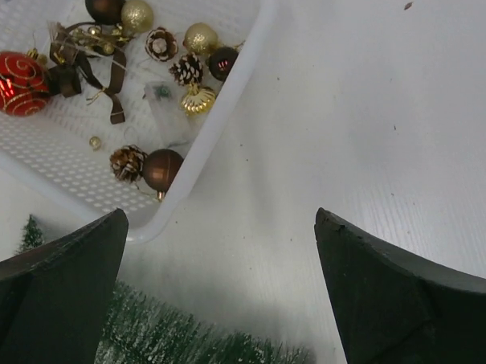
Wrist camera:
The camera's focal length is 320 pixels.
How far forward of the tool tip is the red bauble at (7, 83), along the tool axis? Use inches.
8.8 in ahead.
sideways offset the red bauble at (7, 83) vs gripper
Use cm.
My estimate is 24.5 cm left.
